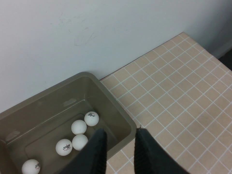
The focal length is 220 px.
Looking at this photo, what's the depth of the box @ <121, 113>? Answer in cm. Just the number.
53.7
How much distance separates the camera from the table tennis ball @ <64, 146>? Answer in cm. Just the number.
52.9
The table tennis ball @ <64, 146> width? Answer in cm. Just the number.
4.0
